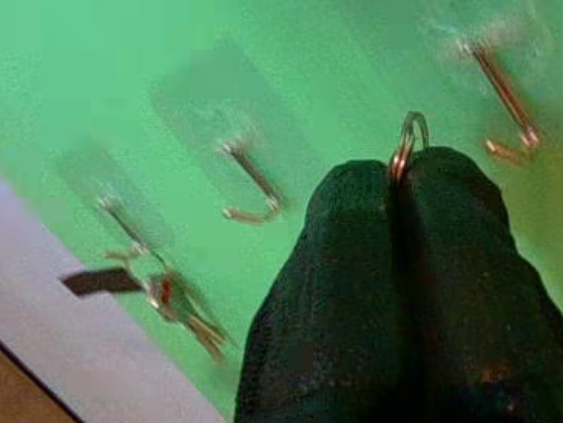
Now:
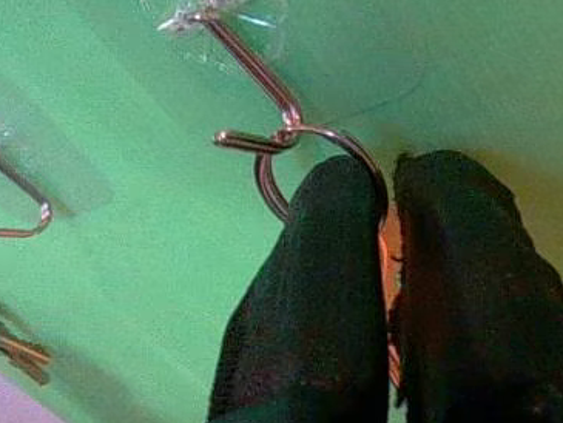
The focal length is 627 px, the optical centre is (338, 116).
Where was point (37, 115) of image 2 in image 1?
[290, 120]
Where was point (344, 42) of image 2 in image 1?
out of view
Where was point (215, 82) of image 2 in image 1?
[471, 102]
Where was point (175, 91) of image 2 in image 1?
[430, 107]
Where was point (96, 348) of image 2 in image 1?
hidden
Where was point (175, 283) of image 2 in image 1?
hidden
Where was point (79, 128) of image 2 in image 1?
[326, 134]
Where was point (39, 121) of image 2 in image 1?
[290, 125]
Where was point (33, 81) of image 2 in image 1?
[296, 91]
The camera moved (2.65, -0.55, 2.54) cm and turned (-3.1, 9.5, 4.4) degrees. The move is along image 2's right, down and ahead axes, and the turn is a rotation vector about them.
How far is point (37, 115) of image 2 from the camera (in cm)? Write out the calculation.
Match in image 1: (290, 120)
Lens distortion: small
Corrected for the turn = (290, 120) rotated by (3.1, -9.5, -4.4) degrees = (182, 94)
Shift in x = 182 − 37 = 145 px
Pixels from centre = 182 − 338 = -156 px
Depth = (focal length × move right − pixels from centre × move ahead) / shift = (627 × 2.65 − (-156) × 2.54) / 145 = (1661.55 − (-396.24)) / 145 = 2057.79 / 145 = 14.2 cm
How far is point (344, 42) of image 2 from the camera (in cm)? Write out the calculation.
Match in image 1: out of view, so can't triangulate
Depth ≈ 9.3 cm
